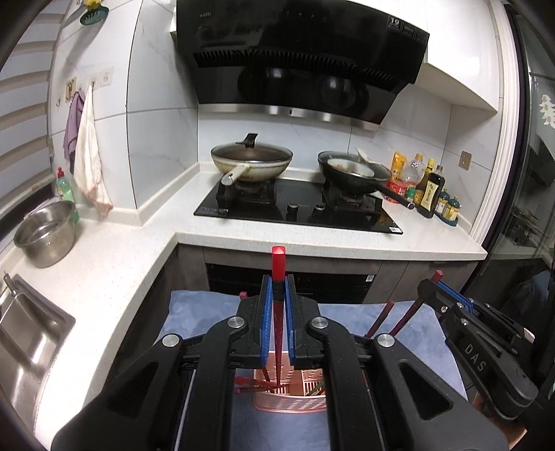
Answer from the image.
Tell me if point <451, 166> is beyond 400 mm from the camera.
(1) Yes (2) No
1
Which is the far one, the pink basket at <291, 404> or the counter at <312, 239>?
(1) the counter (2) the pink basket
1
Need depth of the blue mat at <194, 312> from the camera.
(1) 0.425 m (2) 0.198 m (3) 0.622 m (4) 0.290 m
1
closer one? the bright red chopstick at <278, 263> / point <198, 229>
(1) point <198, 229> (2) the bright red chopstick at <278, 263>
2
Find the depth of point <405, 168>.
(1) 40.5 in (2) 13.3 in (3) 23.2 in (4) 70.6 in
1
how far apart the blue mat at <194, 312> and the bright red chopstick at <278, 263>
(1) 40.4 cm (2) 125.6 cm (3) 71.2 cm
1
